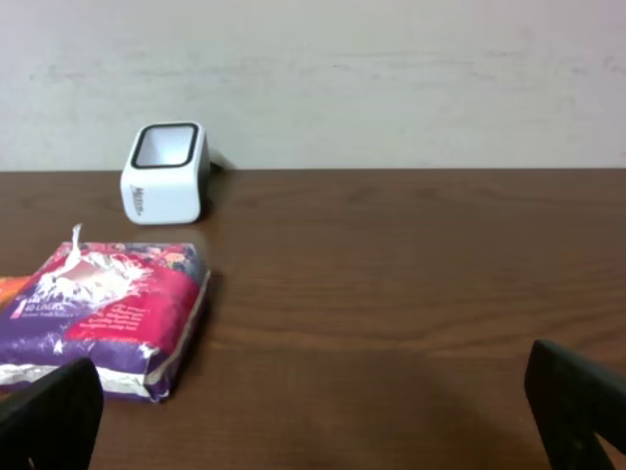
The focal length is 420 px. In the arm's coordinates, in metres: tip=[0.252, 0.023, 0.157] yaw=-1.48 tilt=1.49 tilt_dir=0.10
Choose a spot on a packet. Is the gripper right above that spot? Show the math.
Packet: at (104, 307)
Spot straight below the gripper: below the picture
Gap right in the picture ≈ -0.139 m
Gap up in the picture ≈ 0.156 m
Picture right, in the arm's axes = (cos(yaw), sin(yaw)) = (cos(-1.48), sin(-1.48)) = (0.091, -0.996)
Picture up, in the arm's axes = (-sin(yaw), cos(yaw)) = (0.996, 0.091)
Move = gap right × picture right + gap up × picture up = -0.139 × (0.091, -0.996) + 0.156 × (0.996, 0.091) = (0.143, 0.153) m
New position = tip + move = (0.252, 0.023) + (0.143, 0.153) = (0.395, 0.176) m
Length of the move = √(0.143² + 0.153²) = 0.209 m
Lined up (within 0.02 m)? 0.209 ≥ 0.02, so no
